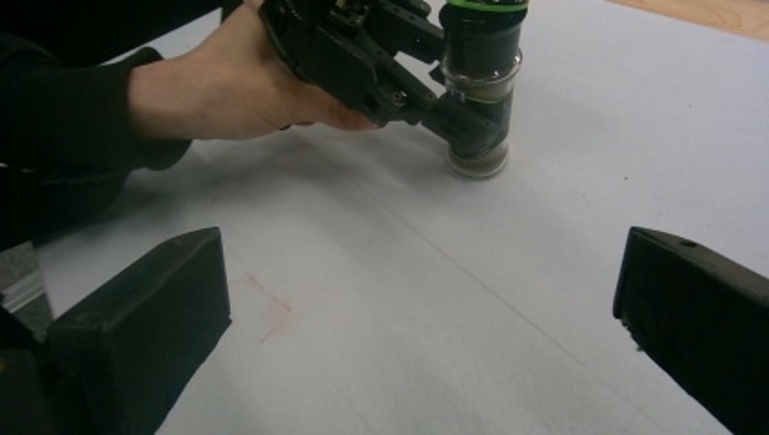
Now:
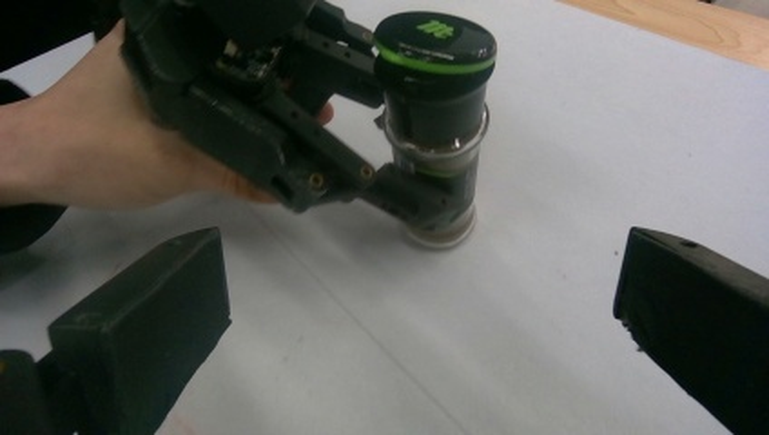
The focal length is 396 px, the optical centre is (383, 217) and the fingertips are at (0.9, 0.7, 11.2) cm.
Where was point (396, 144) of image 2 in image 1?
[450, 78]
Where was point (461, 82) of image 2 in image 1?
[503, 20]
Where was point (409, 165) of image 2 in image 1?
[460, 95]
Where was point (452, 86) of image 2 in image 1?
[496, 23]
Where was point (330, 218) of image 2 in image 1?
[388, 158]
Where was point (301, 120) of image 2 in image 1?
[384, 57]
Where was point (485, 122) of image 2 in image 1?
[519, 61]
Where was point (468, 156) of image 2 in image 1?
[506, 87]
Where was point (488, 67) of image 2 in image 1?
[523, 10]
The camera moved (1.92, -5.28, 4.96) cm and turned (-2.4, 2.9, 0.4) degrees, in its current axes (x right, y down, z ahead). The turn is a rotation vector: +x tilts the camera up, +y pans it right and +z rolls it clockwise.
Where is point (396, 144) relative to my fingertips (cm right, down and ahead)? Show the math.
Same point in image 1: (450, 78)
Lens distortion: small
With the camera's turn undone = (450, 78) rotated by (2.4, -2.9, -0.4) degrees = (429, 60)
Shift in y = 60 − 144 = -84 px
Pixels from centre = 60 − 217 = -157 px
Depth = (focal length × move down − pixels from centre × move ahead) ÷ shift = (396 × (-5.28) − (-157) × 4.96) ÷ (-84) = (-2090.88 − (-778.72)) ÷ (-84) = -1312.16 ÷ (-84) = 15.6 cm
Right of the camera = (x − centre x) × depth ÷ focal length = (396 − 383) × 15.6 ÷ 396 = 0.5 cm
Down from the camera = (y − centre y) × depth ÷ focal length = (144 − 217) × 15.6 ÷ 396 = -2.9 cm
Offset = (right, down, depth) − fingertips = (0.5, -2.9, 15.6) − (0.9, 0.7, 11.2) = (-0.4, -3.6, 4.4) cm
Would the fingertips close on that exact spot? no
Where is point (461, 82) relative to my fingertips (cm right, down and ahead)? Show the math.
Same point in image 1: (503, 20)
Lens distortion: small
With the camera's turn undone = (503, 20) rotated by (2.4, -2.9, -0.4) degrees = (482, 1)
Shift in y = 1 − 82 = -81 px
Pixels from centre = 1 − 217 = -216 px
Depth = (focal length × move down − pixels from centre × move ahead) ÷ shift = (396 × (-5.28) − (-216) × 4.96) ÷ (-81) = (-2090.88 − (-1071.36)) ÷ (-81) = -1019.52 ÷ (-81) = 12.6 cm
Right of the camera = (x − centre x) × depth ÷ focal length = (461 − 383) × 12.6 ÷ 396 = 2.5 cm
Down from the camera = (y − centre y) × depth ÷ focal length = (82 − 217) × 12.6 ÷ 396 = -4.3 cm
Offset = (right, down, depth) − fingertips = (2.5, -4.3, 12.6) − (0.9, 0.7, 11.2) = (1.6, -5.0, 1.4) cm
Would the fingertips close on that exact spot? no
